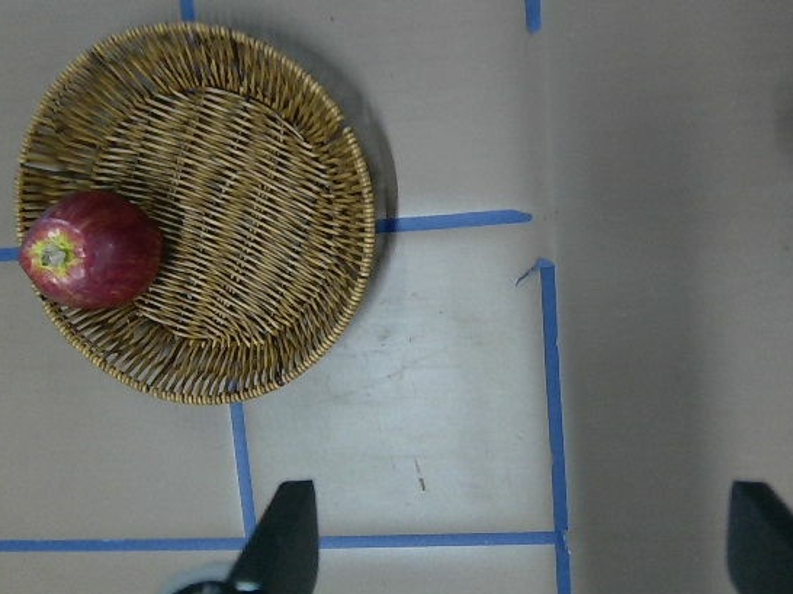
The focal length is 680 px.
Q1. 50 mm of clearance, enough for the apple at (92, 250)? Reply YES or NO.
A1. NO

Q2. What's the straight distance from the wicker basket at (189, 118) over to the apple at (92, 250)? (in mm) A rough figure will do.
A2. 115 mm

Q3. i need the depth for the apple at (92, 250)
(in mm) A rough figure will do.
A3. 414 mm

